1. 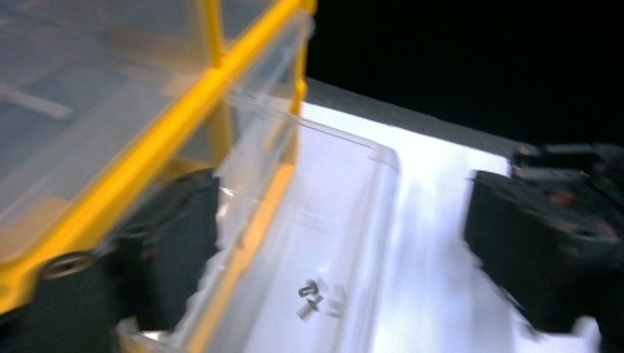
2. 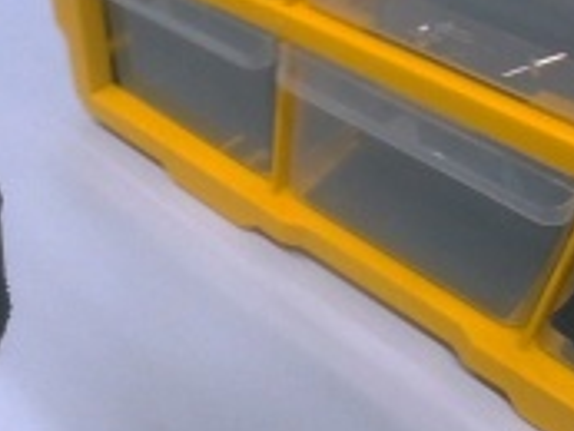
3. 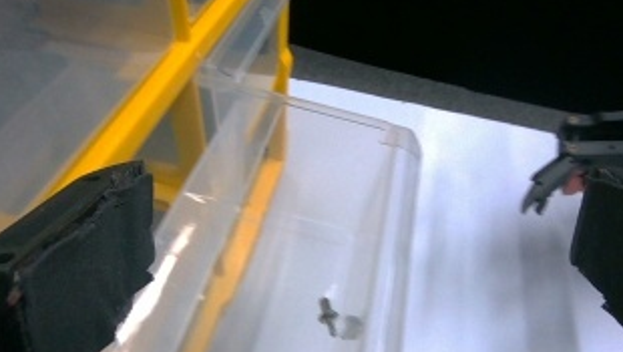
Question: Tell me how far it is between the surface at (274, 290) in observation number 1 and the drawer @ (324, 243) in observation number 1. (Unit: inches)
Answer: approximately 2.9 inches

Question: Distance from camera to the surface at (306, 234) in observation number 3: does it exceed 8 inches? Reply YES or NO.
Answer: YES

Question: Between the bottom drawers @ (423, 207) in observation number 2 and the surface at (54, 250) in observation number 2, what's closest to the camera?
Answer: the bottom drawers @ (423, 207) in observation number 2

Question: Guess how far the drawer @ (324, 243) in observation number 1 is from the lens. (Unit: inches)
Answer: approximately 13.7 inches

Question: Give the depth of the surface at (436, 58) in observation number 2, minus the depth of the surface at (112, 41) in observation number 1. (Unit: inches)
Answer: 5.3 inches

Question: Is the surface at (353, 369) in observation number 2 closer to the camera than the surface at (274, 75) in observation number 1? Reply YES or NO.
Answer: NO

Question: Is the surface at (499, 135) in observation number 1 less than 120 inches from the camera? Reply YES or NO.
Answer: YES

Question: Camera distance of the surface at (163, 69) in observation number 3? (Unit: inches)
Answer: approximately 6.5 inches

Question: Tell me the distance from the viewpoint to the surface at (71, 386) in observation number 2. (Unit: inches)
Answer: approximately 11.1 inches

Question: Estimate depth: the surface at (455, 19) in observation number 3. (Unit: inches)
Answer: approximately 46.2 inches

